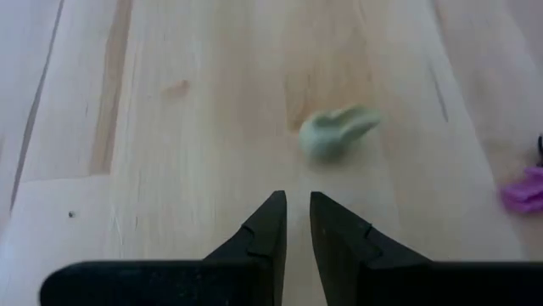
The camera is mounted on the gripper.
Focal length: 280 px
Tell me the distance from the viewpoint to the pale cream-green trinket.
12.6 cm

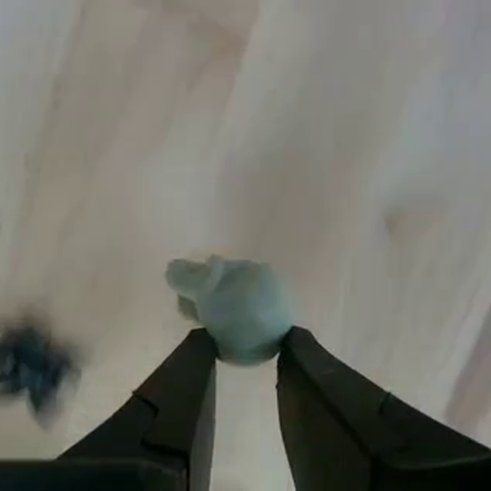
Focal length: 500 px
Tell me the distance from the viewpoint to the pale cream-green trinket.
10.4 cm

